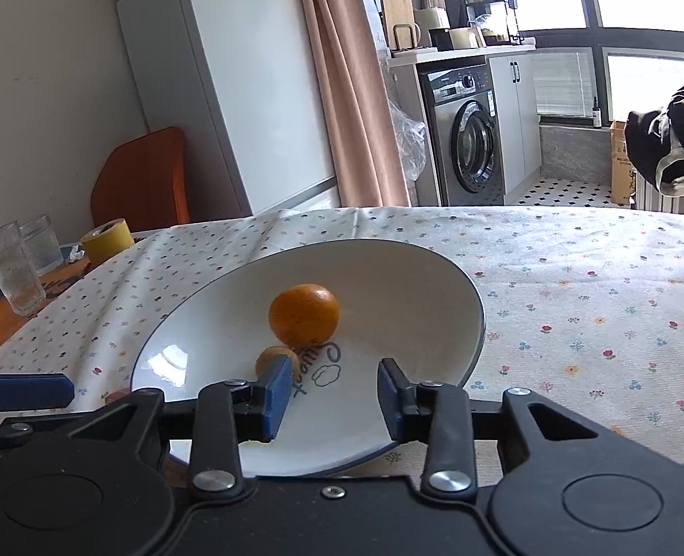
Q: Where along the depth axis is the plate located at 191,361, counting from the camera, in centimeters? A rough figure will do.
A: 25 centimeters.
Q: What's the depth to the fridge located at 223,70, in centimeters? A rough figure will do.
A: 89 centimeters.
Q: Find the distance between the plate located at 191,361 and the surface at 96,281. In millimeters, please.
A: 304 millimeters.
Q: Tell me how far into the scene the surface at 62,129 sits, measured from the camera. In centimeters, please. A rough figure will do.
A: 104 centimeters.
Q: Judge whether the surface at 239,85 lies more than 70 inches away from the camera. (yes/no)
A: No.
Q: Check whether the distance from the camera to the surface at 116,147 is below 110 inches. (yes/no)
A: Yes.
